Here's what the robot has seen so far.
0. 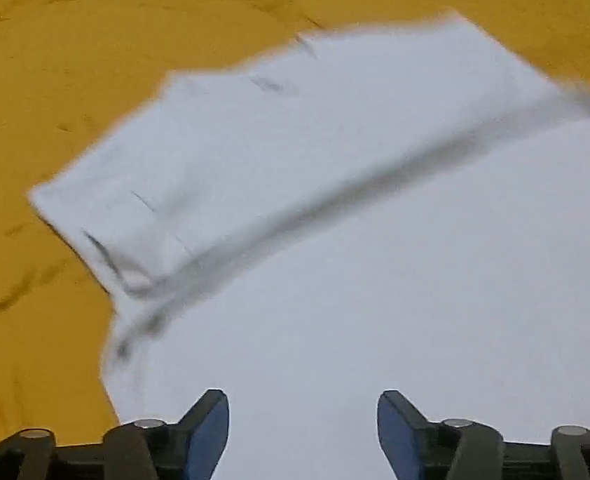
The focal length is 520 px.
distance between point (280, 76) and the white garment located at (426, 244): 289mm
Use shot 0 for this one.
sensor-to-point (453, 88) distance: 496mm
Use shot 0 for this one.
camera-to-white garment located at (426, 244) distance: 347mm
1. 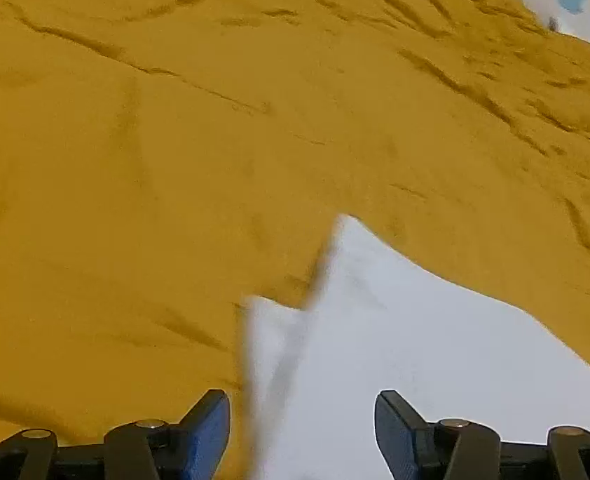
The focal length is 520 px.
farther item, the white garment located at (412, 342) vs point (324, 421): the white garment located at (412, 342)
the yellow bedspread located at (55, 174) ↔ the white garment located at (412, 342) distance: 234mm
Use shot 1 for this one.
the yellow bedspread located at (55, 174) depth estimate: 285mm
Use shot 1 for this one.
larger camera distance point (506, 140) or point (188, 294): point (506, 140)
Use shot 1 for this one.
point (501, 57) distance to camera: 1164mm
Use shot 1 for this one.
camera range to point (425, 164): 536mm
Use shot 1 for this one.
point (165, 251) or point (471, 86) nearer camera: point (165, 251)
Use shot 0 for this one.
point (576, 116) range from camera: 439mm
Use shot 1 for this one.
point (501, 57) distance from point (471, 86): 375mm
